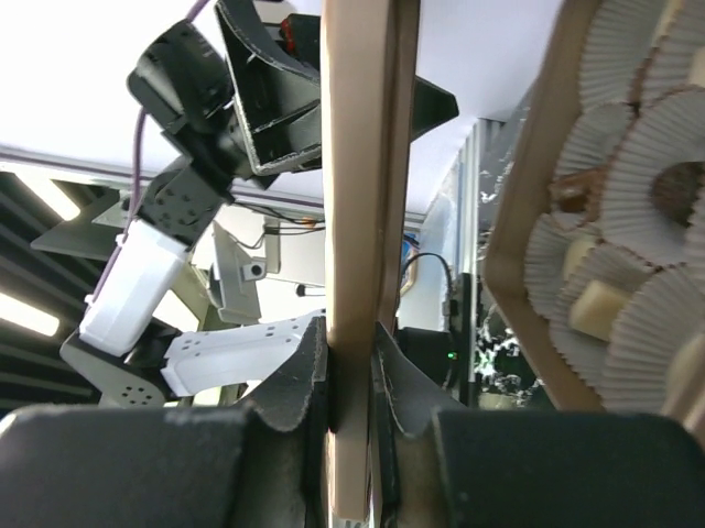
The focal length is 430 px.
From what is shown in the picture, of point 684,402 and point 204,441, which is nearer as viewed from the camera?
point 204,441

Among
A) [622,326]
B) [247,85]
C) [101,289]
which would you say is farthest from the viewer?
[101,289]

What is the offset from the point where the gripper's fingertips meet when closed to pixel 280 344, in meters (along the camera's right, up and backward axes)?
(-0.081, -0.063, -0.320)

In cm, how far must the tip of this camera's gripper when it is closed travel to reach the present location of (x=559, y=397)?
10.8

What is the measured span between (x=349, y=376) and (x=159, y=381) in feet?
1.436

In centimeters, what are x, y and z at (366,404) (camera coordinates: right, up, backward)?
(0.3, -3.7, -11.7)

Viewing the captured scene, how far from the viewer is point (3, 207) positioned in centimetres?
239.9

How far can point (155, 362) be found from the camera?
1.567 feet

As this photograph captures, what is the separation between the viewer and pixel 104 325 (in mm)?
445

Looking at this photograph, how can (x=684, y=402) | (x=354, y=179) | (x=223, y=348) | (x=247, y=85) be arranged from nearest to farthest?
(x=354, y=179), (x=684, y=402), (x=247, y=85), (x=223, y=348)

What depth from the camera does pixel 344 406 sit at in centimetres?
11.6

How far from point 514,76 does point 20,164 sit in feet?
2.797

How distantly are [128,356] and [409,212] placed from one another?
53.8cm

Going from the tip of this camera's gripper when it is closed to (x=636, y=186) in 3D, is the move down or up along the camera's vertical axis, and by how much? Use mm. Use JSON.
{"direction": "up", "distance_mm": 60}

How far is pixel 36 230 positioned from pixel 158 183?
9.537ft

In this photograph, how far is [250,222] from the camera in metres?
0.885

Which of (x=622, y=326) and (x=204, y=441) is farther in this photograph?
(x=622, y=326)

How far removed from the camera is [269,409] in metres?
0.072

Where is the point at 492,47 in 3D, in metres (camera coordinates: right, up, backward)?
(0.147, 0.239, -0.462)

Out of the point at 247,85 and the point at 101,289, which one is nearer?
the point at 247,85

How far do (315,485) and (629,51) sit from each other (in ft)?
0.849

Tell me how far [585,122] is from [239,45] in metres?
0.206

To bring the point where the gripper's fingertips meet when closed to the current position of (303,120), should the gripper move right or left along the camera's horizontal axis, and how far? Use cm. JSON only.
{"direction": "left", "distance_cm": 2.7}

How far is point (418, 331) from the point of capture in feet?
1.608

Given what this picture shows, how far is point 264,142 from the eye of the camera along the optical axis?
25.1 cm

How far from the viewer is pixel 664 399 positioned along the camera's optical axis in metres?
0.179

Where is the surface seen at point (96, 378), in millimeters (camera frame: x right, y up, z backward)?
(-284, -120, -465)
